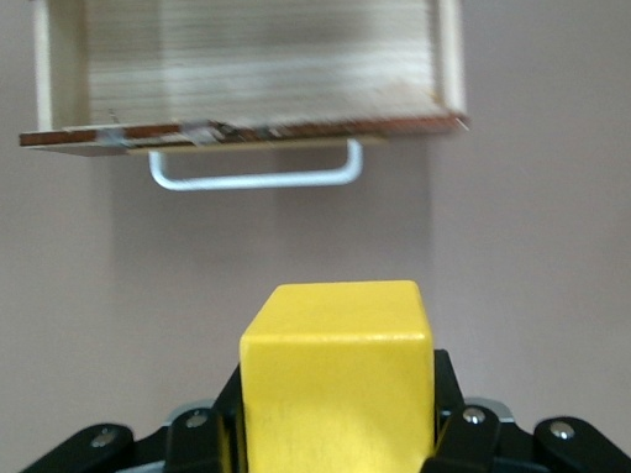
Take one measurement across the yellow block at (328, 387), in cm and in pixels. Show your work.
Physical size ≈ 5.1 cm
Edges: (243, 387), (432, 387)
Size in the image = 432 - 243 = 189 px
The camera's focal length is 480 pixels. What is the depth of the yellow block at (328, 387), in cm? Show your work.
Distance from the camera = focal length × physical size / size in the image = 480 × 5.1 / 189 = 13.0 cm
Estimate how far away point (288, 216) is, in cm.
52.5
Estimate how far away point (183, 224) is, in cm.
52.6
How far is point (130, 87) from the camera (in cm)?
40.9
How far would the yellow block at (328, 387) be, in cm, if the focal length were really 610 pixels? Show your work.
Distance from the camera = focal length × physical size / size in the image = 610 × 5.1 / 189 = 16.5 cm
